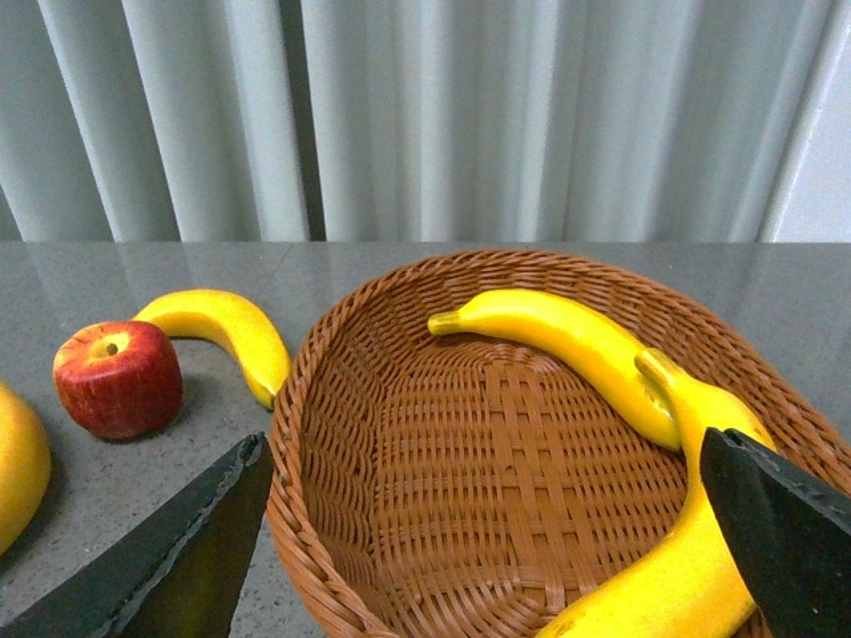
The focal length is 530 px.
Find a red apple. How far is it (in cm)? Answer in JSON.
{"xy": [116, 371], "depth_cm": 30.5}
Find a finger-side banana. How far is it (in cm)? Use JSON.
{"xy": [556, 324], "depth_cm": 36.6}
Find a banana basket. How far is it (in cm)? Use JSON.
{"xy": [462, 488], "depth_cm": 28.3}
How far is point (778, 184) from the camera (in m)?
0.604
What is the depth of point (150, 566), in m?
0.065
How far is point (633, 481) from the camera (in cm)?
28.7
